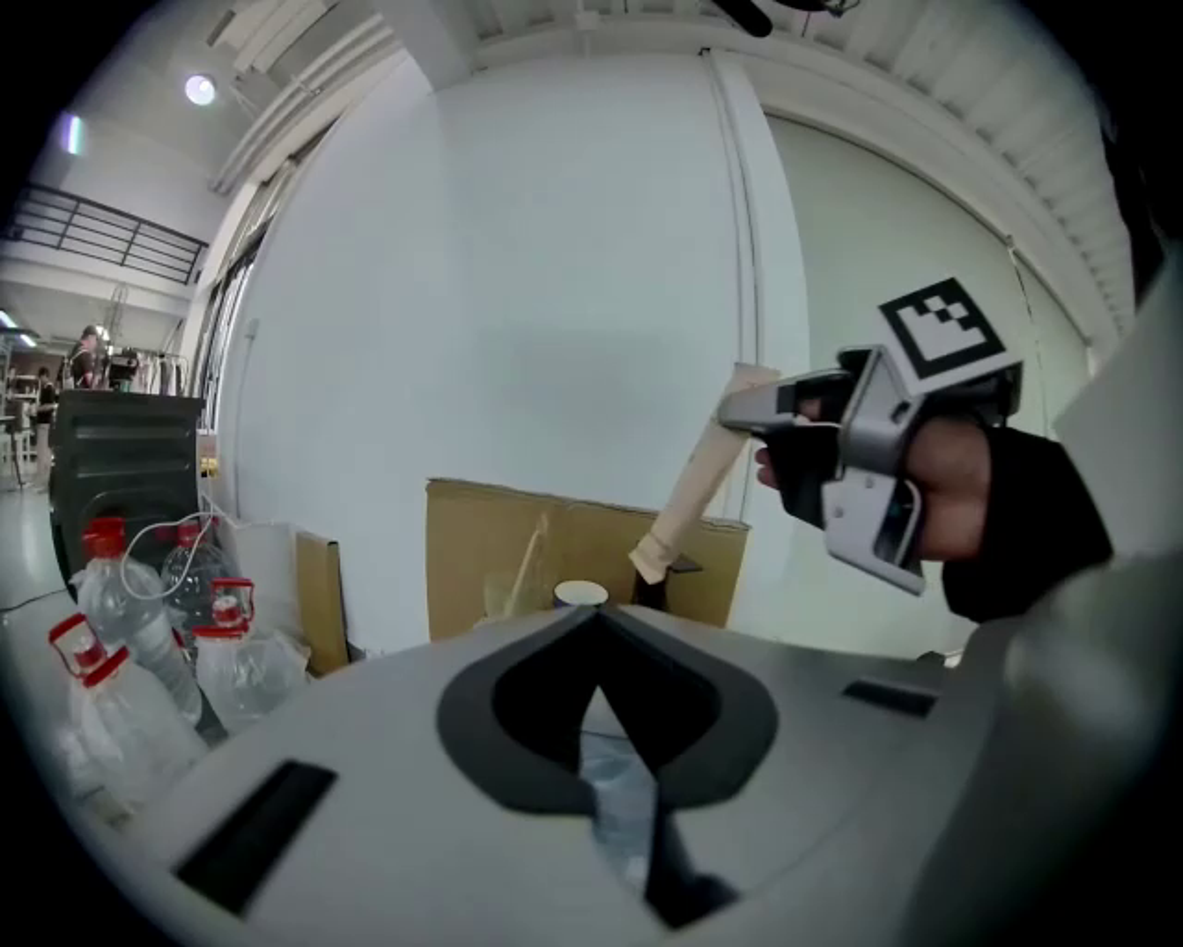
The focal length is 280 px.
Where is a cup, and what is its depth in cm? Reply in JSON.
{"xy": [579, 596], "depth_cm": 35.1}
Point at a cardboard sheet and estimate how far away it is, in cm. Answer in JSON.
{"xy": [522, 537], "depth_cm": 48.7}
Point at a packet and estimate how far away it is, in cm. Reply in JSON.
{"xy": [695, 483], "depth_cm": 23.3}
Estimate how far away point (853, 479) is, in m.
0.118
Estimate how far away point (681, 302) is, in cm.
45.0
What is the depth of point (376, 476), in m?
0.557
